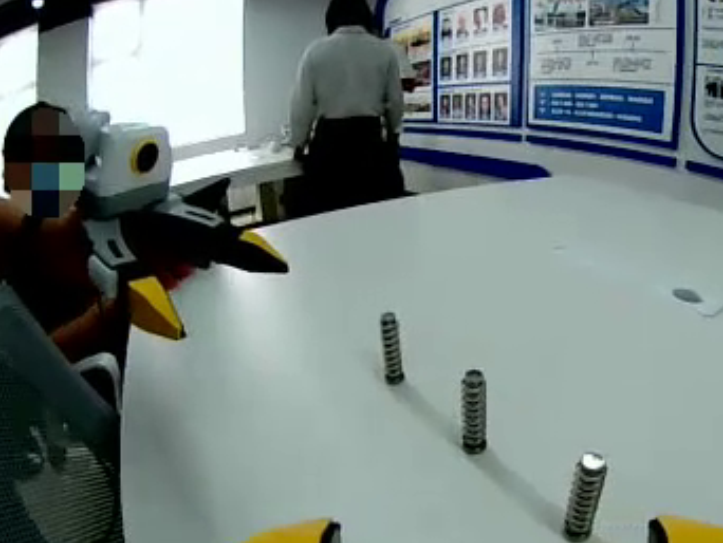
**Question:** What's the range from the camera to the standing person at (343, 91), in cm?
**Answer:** approx. 193.9 cm

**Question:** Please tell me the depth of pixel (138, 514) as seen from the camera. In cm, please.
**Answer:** approx. 24.1 cm

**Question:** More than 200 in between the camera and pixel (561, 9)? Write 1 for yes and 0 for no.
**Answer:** 0

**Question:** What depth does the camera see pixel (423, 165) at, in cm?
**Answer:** approx. 433.9 cm

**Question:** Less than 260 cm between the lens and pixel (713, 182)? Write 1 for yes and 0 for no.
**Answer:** 1

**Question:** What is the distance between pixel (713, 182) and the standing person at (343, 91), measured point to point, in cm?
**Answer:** approx. 188.2 cm

